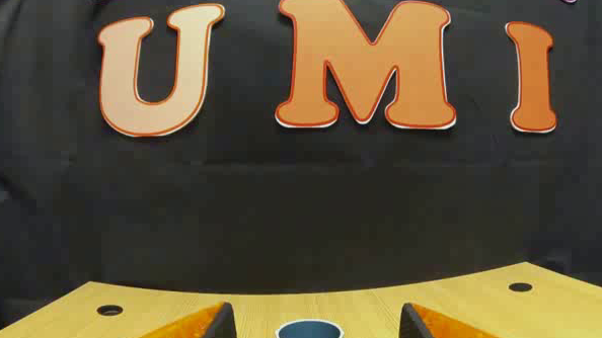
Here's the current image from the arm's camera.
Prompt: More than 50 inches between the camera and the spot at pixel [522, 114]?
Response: no

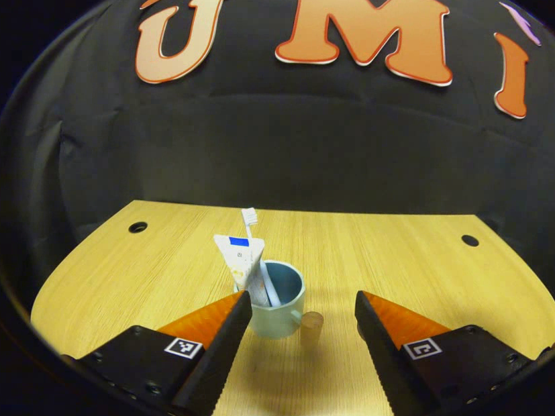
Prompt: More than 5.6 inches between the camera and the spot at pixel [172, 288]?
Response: yes

